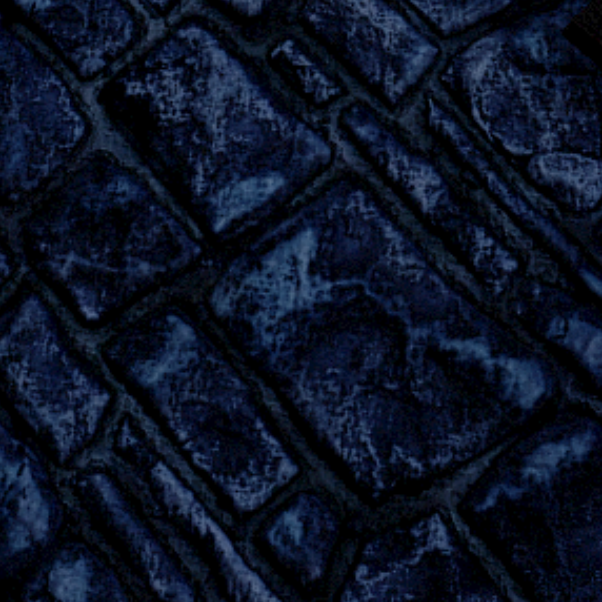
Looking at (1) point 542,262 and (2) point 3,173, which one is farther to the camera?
(2) point 3,173

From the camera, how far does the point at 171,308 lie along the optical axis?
8.92ft

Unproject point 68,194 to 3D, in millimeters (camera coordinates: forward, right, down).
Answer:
(2760, -991, -459)

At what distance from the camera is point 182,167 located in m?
2.71

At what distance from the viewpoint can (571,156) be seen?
2571 mm

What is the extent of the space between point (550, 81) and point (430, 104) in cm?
46

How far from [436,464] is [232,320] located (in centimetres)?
92

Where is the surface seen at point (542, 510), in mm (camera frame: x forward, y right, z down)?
(2594, 836, 707)

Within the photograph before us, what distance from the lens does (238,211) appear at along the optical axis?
2.69m

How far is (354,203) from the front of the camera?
104 inches

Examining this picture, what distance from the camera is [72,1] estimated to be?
2756mm

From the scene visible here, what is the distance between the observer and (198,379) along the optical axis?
271cm

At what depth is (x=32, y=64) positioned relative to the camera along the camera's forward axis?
9.10ft

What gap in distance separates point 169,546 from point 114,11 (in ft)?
7.23

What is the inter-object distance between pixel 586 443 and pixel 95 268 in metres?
1.96

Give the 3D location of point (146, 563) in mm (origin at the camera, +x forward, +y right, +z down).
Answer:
(2735, -604, 979)

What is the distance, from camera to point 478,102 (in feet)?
8.53

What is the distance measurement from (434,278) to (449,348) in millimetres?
261

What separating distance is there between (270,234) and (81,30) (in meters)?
1.25

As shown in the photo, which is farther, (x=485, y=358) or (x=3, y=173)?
(x=3, y=173)
